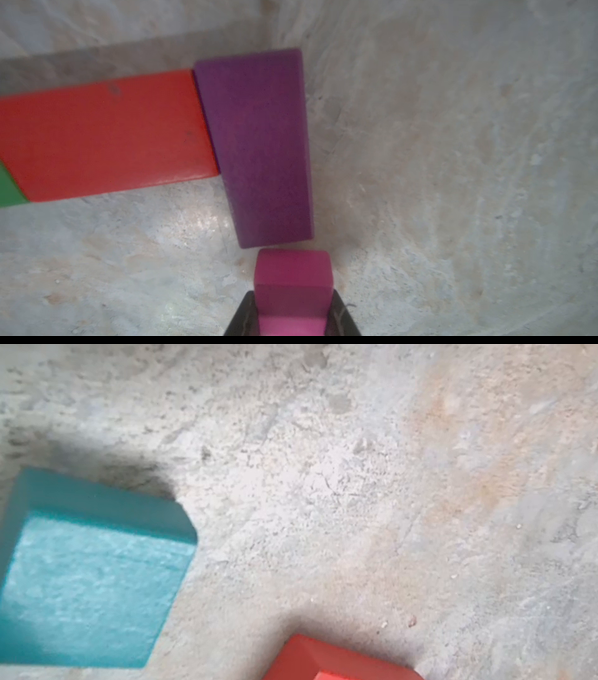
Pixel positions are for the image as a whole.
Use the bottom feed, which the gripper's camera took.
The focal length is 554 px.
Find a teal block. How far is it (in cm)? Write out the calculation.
Location: (83, 572)
Opposite edges: (63, 666), (107, 486)
Size in pixels = sqrt((107 - 63)**2 + (666 - 486)**2) = 185 px
Real size ~ 3.1 cm
Distance = focal length * real size / size in pixels = 554 * 3.1 / 185 = 9.3 cm
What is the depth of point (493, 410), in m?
0.15
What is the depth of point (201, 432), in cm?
11.1
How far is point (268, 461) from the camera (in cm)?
12.2
